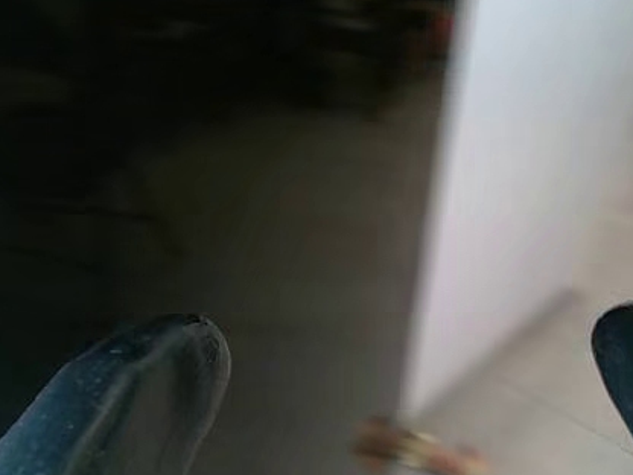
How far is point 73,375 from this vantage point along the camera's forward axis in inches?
2.89

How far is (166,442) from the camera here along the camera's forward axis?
0.262 ft

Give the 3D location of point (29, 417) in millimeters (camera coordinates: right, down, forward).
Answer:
(-31, 20, 68)

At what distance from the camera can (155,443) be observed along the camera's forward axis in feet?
0.250

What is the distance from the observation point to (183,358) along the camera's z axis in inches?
3.40

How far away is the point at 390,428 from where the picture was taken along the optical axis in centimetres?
79.3

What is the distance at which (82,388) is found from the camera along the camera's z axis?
7.0 centimetres

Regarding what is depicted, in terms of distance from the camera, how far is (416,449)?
91.0 cm

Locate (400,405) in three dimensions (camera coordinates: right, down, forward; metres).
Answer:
(0.111, 0.222, 0.788)

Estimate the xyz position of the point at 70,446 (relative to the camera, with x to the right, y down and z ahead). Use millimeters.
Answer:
(-25, 21, 63)

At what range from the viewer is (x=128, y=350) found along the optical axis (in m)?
0.078

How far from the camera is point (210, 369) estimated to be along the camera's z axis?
0.322 ft
